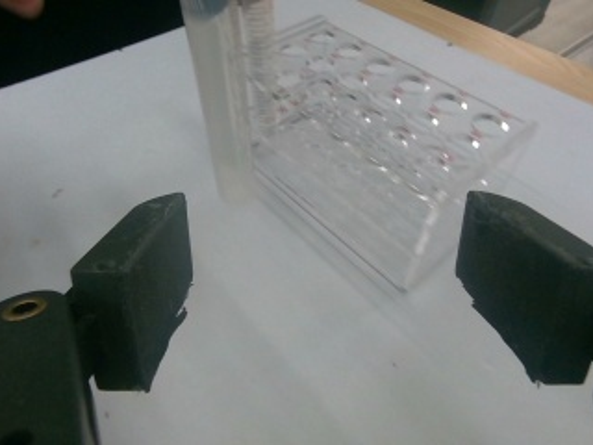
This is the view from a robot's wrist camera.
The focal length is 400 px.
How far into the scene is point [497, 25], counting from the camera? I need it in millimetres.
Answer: It's about 1462mm away.
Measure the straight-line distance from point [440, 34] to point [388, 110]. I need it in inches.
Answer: It's about 12.0in.
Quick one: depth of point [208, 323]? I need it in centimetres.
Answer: Maybe 20.7cm.
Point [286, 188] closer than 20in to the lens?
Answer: yes
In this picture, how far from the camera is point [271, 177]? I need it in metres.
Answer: Depth: 0.274m.
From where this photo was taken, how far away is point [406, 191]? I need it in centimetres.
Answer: It's roughly 17.9cm from the lens.
